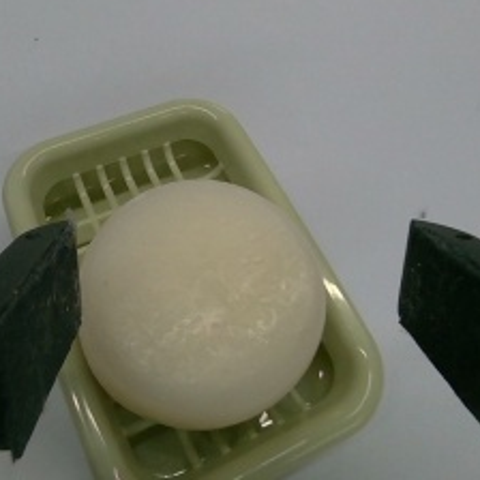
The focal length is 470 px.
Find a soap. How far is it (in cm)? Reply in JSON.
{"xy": [204, 292], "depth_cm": 11.5}
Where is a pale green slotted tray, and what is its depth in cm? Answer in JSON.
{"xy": [178, 142], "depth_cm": 17.3}
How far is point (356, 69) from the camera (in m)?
0.224
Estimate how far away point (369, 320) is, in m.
0.168
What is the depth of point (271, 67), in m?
0.221
